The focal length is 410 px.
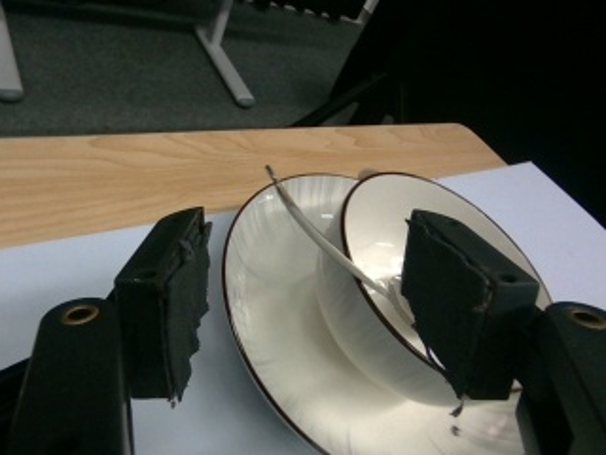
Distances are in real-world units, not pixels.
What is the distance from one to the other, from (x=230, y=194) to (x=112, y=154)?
85 mm

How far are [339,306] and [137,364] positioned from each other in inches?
4.25

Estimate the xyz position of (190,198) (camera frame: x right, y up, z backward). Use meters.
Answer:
(-0.077, 0.020, -0.274)

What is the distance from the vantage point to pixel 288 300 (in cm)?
21.7

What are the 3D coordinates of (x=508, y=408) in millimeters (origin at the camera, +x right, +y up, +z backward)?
(103, -91, -215)

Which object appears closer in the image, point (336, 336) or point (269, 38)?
point (336, 336)

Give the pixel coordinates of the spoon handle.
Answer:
(313, 234)

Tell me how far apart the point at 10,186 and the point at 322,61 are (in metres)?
2.02

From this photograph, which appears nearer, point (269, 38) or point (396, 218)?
point (396, 218)

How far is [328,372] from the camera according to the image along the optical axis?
20.0 cm

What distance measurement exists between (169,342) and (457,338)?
0.187ft

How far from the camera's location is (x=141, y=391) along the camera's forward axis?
0.246 ft

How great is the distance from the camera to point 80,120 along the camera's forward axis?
114.3 centimetres

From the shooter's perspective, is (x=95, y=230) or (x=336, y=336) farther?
(x=95, y=230)

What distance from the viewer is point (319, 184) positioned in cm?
25.7

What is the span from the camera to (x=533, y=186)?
47.7 cm

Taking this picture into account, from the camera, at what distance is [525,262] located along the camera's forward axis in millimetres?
219

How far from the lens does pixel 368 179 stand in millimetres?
203
